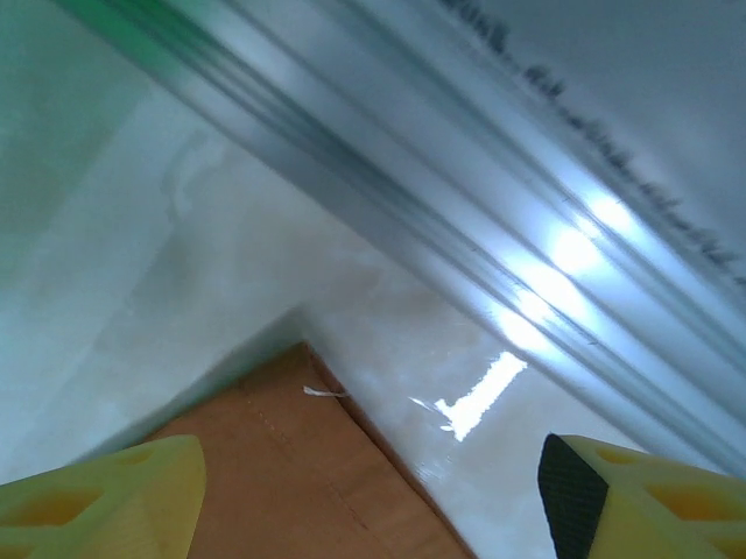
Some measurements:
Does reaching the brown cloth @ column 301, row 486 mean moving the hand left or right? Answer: left
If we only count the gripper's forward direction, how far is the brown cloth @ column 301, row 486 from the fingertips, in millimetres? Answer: 25
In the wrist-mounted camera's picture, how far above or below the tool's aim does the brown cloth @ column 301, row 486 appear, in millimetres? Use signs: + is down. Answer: 38
